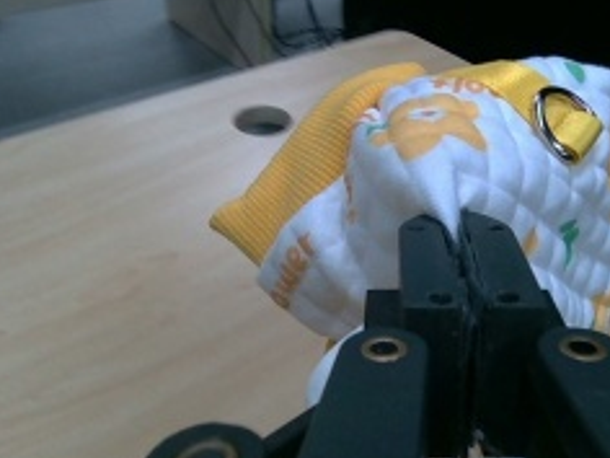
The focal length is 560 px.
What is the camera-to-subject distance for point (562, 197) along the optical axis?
144mm

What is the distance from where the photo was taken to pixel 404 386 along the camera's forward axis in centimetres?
6.1

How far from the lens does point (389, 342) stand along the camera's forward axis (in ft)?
0.23

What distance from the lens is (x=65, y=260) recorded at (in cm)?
36.2

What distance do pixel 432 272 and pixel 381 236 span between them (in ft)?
0.15

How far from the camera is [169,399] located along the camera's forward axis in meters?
0.29

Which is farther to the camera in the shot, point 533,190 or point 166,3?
point 166,3

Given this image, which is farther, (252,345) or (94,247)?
(94,247)

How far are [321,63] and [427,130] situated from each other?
46.8cm

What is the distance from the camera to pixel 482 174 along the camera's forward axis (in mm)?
124

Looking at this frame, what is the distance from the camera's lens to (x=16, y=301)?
0.34 metres

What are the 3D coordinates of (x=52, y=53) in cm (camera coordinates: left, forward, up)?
(71.5, 173.1, 50.8)

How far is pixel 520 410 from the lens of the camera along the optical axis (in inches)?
2.89

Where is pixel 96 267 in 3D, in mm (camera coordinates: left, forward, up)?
(122, 357, -23)

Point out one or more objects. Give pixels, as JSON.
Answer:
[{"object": "metal D-ring", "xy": [562, 120]}]

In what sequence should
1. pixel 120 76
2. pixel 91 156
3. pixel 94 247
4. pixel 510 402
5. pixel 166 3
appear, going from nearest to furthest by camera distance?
pixel 510 402 < pixel 94 247 < pixel 91 156 < pixel 120 76 < pixel 166 3

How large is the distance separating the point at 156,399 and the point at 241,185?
0.18 meters

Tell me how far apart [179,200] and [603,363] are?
0.37m
